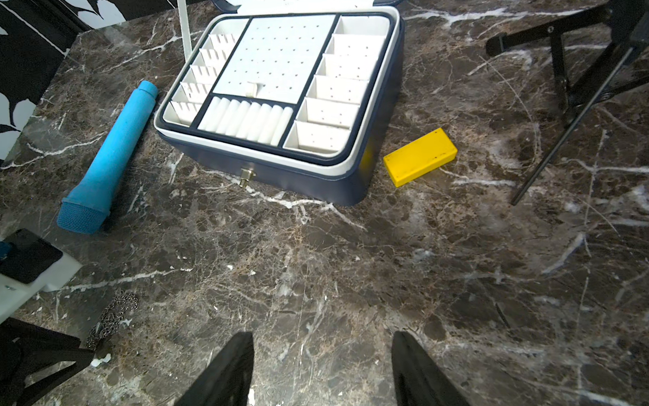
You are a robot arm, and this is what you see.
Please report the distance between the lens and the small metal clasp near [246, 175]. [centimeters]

About 24.2 centimeters

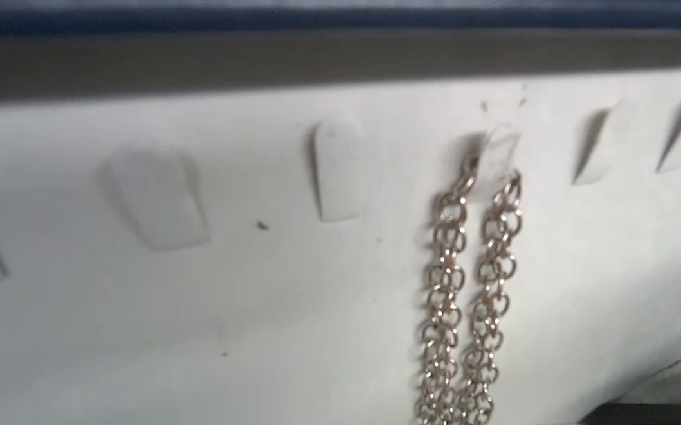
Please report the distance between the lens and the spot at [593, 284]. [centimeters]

About 9.8 centimeters

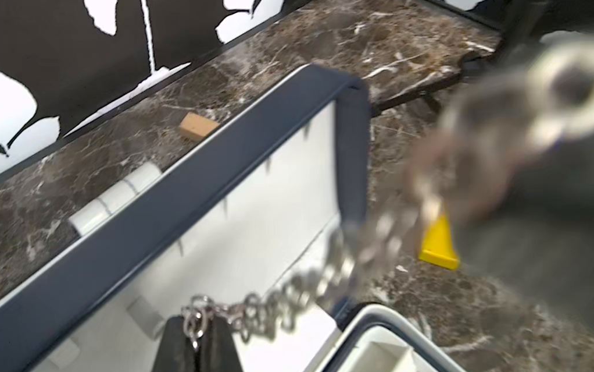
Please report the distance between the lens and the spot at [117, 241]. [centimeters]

About 12.4 centimeters

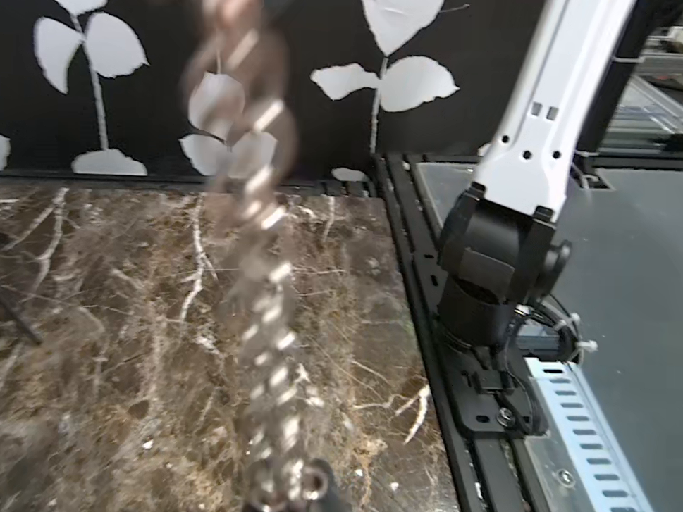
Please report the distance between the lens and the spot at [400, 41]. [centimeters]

About 60.8 centimeters

